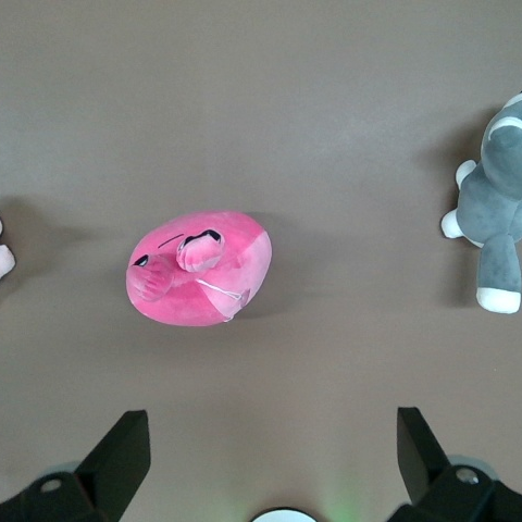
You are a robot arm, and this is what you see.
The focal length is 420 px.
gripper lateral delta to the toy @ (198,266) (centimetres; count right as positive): -9
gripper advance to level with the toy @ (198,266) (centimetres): 27
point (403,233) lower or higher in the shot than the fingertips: higher
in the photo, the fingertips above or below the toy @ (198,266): below
